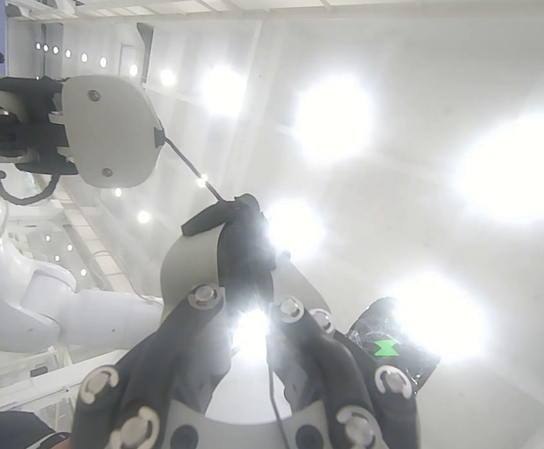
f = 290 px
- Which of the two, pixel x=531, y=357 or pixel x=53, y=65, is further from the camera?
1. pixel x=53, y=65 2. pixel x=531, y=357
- 1
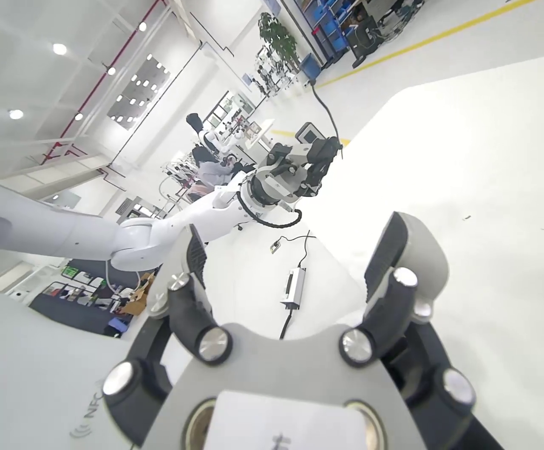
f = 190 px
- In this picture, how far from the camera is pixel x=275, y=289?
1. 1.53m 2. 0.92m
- 1
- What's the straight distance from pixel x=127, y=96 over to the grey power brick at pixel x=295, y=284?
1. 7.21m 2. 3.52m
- 1
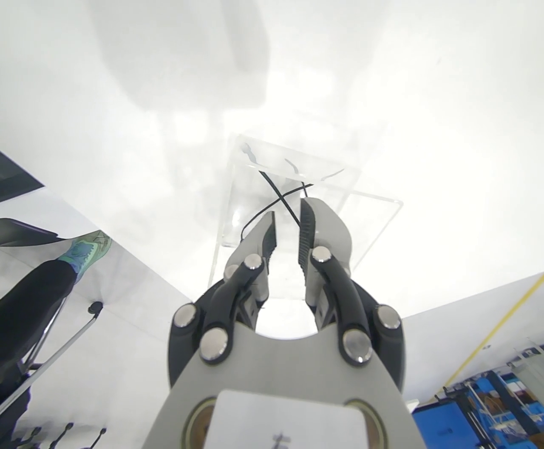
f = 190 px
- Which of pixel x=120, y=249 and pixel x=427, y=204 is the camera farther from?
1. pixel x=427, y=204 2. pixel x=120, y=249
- 2
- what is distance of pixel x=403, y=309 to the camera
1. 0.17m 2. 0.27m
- 2
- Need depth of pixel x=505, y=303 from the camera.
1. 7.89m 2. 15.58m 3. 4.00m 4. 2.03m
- 4
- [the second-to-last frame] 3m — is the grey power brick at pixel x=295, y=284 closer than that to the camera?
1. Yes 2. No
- 1
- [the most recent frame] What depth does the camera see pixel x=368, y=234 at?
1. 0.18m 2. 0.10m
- 1
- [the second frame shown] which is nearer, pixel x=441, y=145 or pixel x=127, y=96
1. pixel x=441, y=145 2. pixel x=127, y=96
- 1
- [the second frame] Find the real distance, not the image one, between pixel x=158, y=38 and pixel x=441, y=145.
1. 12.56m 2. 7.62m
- 2
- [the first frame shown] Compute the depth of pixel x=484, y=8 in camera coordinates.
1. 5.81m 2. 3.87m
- 2
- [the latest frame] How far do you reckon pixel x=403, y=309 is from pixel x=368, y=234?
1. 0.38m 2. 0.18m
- 2
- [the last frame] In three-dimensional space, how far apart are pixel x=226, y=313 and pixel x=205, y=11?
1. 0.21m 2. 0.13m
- 2
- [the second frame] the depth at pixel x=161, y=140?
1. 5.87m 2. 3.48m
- 1
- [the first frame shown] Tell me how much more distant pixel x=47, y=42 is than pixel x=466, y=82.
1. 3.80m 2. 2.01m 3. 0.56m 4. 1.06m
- 2
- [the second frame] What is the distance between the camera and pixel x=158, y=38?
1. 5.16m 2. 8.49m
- 1
